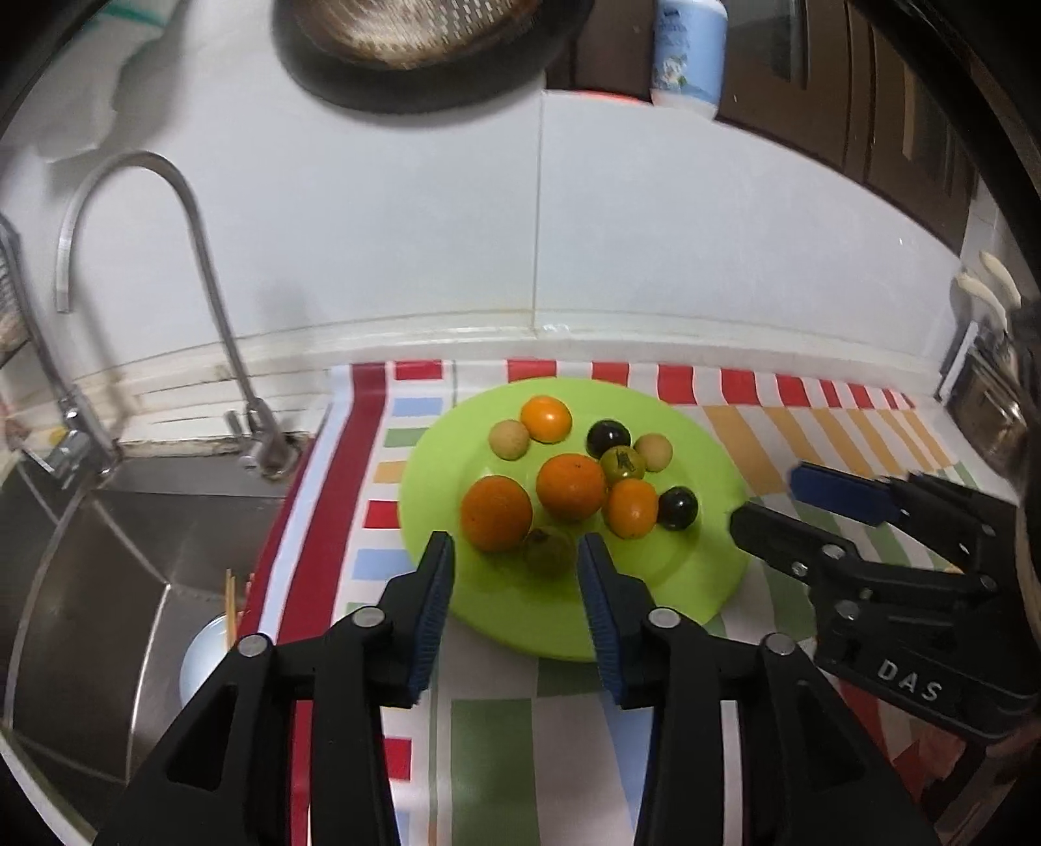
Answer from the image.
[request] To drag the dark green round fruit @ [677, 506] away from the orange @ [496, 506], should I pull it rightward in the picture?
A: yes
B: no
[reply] A
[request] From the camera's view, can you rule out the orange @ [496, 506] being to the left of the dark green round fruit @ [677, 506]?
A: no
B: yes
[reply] A
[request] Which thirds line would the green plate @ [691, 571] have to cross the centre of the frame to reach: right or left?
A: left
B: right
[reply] A
